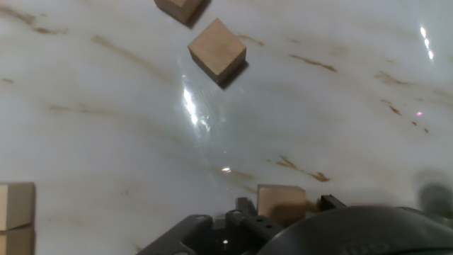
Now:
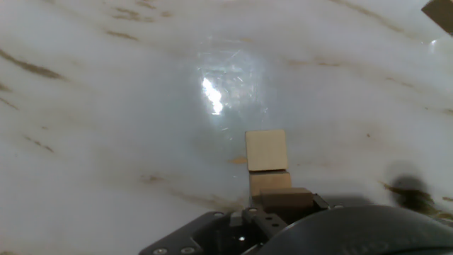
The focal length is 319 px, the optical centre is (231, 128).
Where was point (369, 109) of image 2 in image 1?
[130, 163]
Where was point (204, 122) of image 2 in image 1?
out of view
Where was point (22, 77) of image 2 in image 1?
out of view
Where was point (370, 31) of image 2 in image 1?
[138, 80]
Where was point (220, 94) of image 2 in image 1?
out of view
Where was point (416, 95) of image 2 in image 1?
[180, 151]
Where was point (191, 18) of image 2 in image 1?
out of view
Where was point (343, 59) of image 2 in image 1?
[108, 108]
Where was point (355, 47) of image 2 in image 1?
[121, 96]
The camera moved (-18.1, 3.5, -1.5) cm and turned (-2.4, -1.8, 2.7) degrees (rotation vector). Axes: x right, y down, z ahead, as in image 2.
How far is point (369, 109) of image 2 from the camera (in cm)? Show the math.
Same point in image 1: (130, 163)
Lens distortion: small
Without the rotation = (130, 163) rotated by (2.4, 1.8, -2.7) degrees = (143, 154)
Shift in x = 143 - 369 = -226 px
Pixels from centre = 143 - 231 = -88 px
Depth = (focal length * move right - pixels from centre * move ahead) / shift = (319 * (-18.1) - (-88) * (-1.5)) / (-226) = (-5773.9 - 132) / (-226) = -5905.9 / (-226) = 26.1 cm
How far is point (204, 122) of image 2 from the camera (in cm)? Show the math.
Same point in image 1: out of view, so can't triangulate
Depth by eye ≈ 26.7 cm
